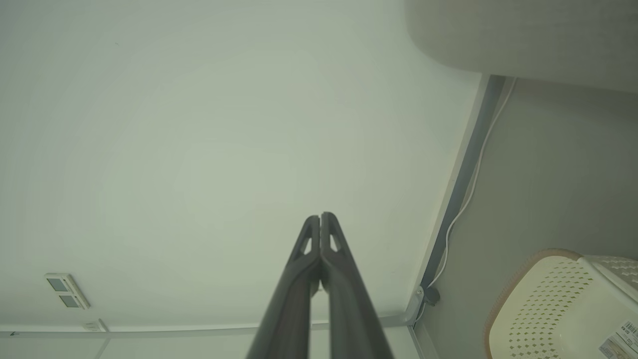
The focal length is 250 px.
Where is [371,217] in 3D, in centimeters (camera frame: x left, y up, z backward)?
(-17.5, -6.2, -79.8)

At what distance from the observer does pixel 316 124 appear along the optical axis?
24.86 inches

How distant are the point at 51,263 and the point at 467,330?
135.3 cm

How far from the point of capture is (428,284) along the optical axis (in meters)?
0.959

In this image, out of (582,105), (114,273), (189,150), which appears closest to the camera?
(582,105)

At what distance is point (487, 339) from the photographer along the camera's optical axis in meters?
0.469

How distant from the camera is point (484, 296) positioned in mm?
689

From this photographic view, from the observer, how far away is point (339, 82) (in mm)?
586

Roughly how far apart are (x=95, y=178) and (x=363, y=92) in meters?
0.735

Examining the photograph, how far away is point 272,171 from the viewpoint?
2.242ft

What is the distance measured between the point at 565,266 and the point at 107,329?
1.414 metres

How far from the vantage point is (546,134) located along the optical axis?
50.3 cm

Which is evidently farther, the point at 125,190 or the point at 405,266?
the point at 405,266

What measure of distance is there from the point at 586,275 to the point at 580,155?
220 millimetres

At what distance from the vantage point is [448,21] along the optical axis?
0.277 metres

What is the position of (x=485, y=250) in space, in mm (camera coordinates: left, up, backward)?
(-476, -147, -687)

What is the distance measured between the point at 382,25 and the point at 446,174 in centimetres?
44.6

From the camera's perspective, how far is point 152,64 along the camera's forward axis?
1.724ft

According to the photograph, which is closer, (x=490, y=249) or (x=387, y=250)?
(x=490, y=249)

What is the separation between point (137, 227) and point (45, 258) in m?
0.350

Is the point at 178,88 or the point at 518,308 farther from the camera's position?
the point at 178,88

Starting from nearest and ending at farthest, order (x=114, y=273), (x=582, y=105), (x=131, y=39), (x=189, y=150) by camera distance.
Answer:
(x=582, y=105)
(x=131, y=39)
(x=189, y=150)
(x=114, y=273)

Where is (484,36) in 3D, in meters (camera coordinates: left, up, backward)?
(-0.167, 0.162, -0.237)
